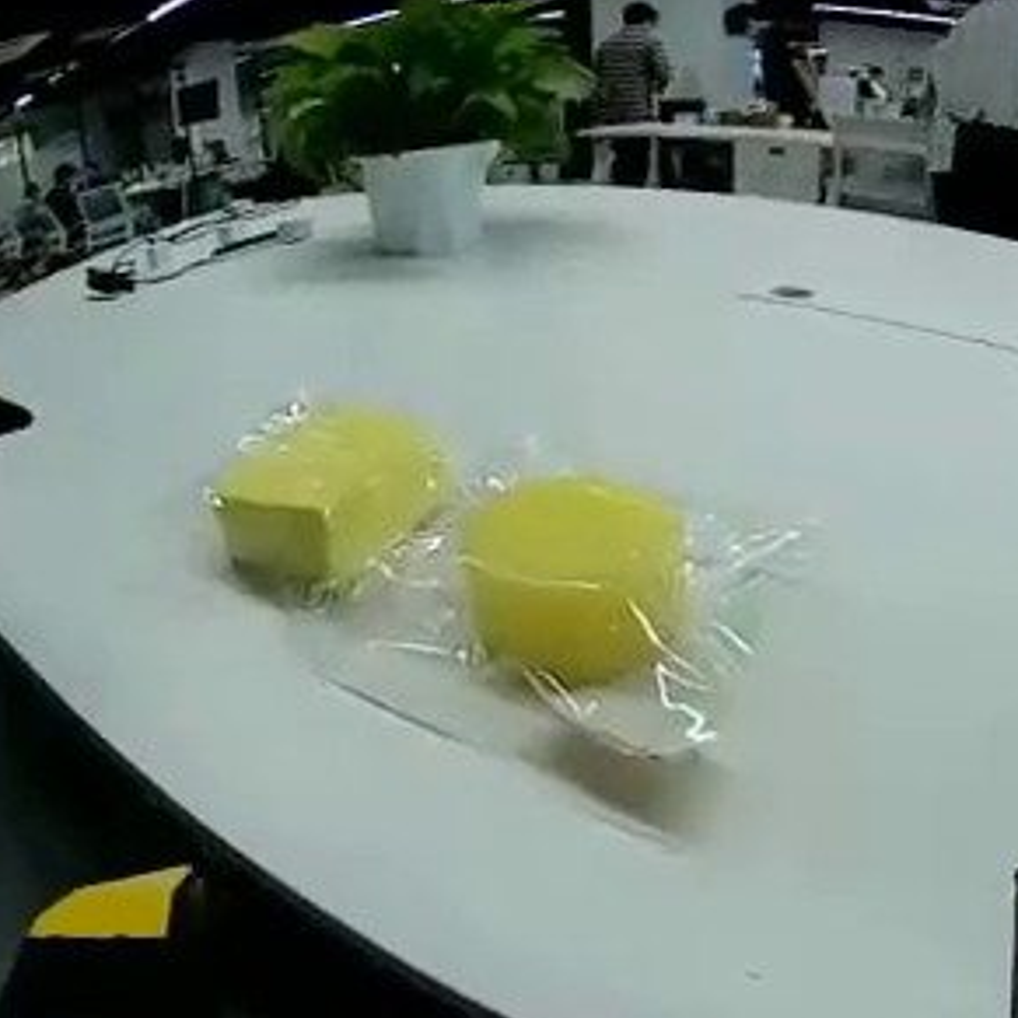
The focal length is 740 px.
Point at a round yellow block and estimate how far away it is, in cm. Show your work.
Pixel: (578, 578)
Endpoints: (471, 586), (684, 575)
Size in the image = √((684 − 471)² + (586 − 575)²) = 213 px
Real size ≈ 6.8 cm
Distance from the camera = focal length × real size ÷ size in the image = 740 × 6.8 ÷ 213 = 23.6 cm
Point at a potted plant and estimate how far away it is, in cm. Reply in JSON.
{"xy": [407, 99], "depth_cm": 65.6}
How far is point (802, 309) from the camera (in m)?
0.569
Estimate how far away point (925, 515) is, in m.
0.317
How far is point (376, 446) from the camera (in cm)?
29.7
